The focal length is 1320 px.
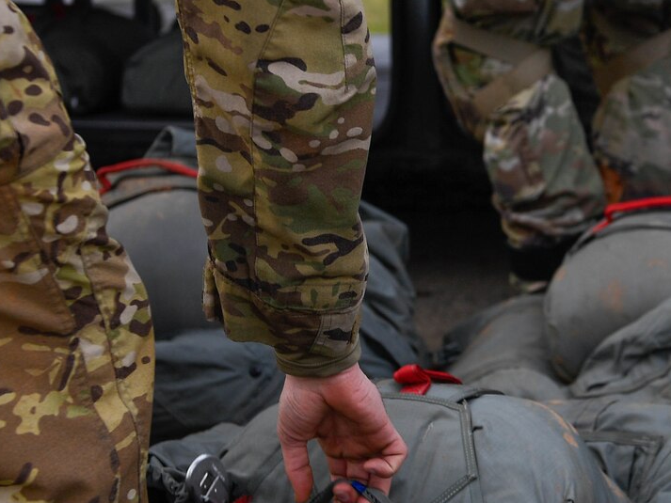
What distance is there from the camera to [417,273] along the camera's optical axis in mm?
3219

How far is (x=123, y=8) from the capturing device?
5.34m

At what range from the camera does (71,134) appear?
111 centimetres

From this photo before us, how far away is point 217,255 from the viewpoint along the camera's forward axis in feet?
4.48

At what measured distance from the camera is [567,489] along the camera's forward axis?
157cm

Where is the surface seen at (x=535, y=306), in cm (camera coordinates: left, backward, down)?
(-38, -248, 10)

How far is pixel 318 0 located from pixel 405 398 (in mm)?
667

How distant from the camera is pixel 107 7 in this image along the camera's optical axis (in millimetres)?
4527

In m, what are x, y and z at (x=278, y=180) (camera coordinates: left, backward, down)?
(0.05, -1.27, -0.07)

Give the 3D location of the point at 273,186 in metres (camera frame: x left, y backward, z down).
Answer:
(0.06, -1.27, -0.06)

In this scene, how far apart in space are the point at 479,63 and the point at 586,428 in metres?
0.91

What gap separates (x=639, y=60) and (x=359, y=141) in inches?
62.4

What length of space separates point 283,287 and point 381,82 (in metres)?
2.25

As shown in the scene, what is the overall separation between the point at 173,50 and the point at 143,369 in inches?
86.5

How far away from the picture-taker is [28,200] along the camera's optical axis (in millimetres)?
1061

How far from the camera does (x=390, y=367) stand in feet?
7.29

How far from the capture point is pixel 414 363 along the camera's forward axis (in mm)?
2239
